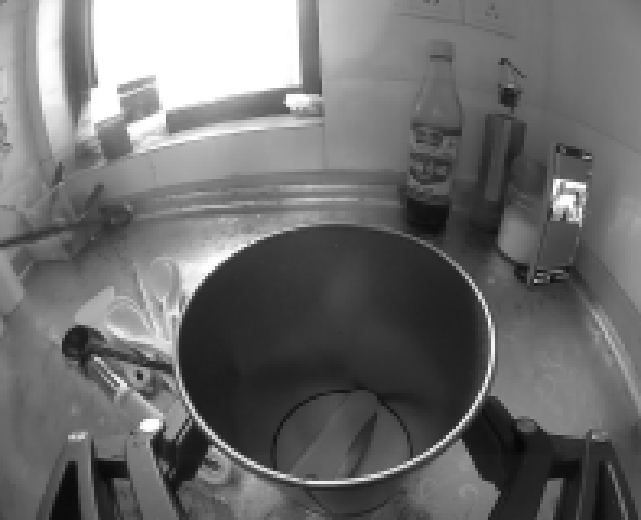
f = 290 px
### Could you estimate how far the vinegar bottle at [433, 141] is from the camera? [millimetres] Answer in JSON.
{"answer_mm": 305}

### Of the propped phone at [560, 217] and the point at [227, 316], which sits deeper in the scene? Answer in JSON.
{"answer": "propped phone at [560, 217]"}

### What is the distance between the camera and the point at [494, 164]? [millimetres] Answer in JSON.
{"answer_mm": 320}

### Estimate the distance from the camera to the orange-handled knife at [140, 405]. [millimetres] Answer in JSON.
{"answer_mm": 171}

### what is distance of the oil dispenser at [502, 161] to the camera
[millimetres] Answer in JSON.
{"answer_mm": 309}

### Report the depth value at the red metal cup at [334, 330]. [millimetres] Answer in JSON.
{"answer_mm": 126}

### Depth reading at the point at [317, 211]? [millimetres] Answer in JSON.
{"answer_mm": 424}

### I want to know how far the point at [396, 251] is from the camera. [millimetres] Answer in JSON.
{"answer_mm": 102}

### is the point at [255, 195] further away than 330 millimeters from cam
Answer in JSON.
{"answer": true}

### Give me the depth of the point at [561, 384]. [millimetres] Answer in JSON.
{"answer_mm": 169}

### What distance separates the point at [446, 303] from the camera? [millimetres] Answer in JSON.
{"answer_mm": 94}

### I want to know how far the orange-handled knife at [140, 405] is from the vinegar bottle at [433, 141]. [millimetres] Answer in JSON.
{"answer_mm": 391}

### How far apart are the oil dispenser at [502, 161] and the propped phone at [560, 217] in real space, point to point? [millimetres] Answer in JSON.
{"answer_mm": 118}

